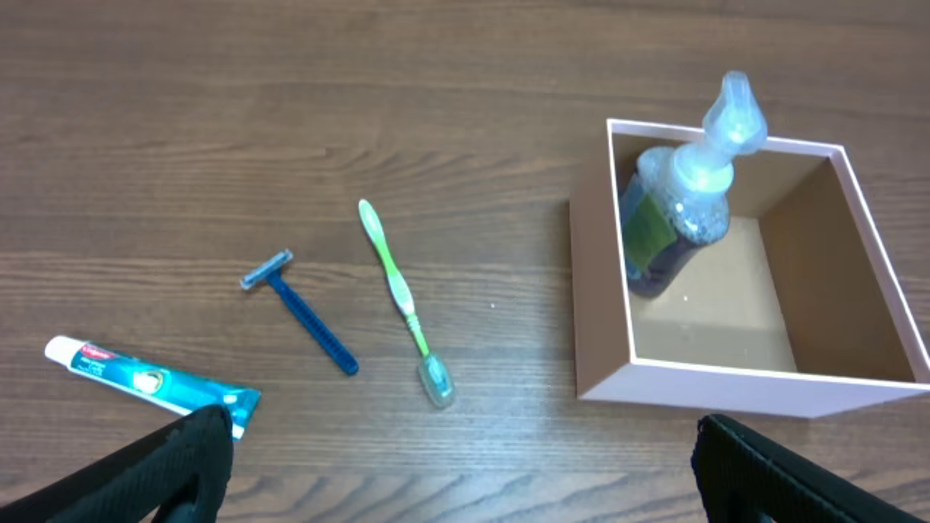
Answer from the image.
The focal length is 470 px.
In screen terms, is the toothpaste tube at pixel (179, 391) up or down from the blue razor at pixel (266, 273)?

down

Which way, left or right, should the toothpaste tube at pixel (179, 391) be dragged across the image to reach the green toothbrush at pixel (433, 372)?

right

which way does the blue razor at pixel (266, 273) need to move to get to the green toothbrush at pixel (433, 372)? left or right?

right

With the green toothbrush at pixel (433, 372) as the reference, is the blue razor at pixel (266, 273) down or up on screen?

up

